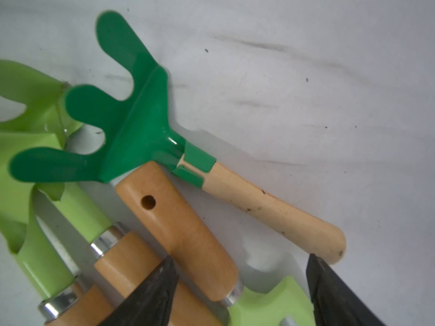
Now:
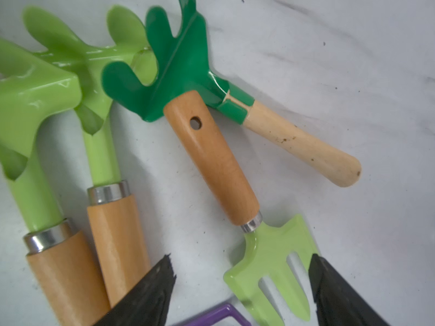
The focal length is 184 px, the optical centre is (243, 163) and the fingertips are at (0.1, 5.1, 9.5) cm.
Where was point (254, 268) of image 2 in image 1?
out of view
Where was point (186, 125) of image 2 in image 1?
[139, 205]
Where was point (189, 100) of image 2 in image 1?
[141, 178]
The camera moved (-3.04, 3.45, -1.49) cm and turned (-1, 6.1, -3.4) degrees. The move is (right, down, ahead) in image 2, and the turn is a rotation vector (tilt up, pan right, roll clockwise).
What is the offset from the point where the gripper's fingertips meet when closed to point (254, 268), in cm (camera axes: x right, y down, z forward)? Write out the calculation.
Match in image 1: out of view, so can't triangulate
Depth by eye ≈ 12.7 cm
Right of the camera ≈ 0.8 cm
Down from the camera ≈ 6.8 cm
From the fingertips = (right, down, depth) - fingertips = (0.8, 6.8, 12.7) - (0.1, 5.1, 9.5) = (0.7, 1.7, 3.2) cm
Is that point where the fingertips would close? no
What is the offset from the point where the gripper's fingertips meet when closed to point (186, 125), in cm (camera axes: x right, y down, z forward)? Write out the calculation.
Match in image 1: (139, 205)
Lens distortion: small
Without the rotation = (139, 205) rotated by (1, -6.1, 3.4) degrees = (109, 197)
Shift in x = 109 - 186 = -77 px
Pixels from centre = 109 - 243 = -134 px
Depth = (focal length · move right - pixels from centre · move ahead) / shift = (184 · (-3.04) - (-134) · (-1.49)) / (-77) = (-559.36 - 199.66) / (-77) = -759.02 / (-77) = 9.9 cm
Right of the camera = (x - centre x) · depth / focal length = (186 - 243) · 9.9 / 184 = -3.1 cm
Down from the camera = (y - centre y) · depth / focal length = (125 - 163) · 9.9 / 184 = -2.0 cm
From the fingertips = (right, down, depth) - fingertips = (-3.1, -2.0, 9.9) - (0.1, 5.1, 9.5) = (-3.2, -7.1, 0.4) cm
Is that point where the fingertips would close? no
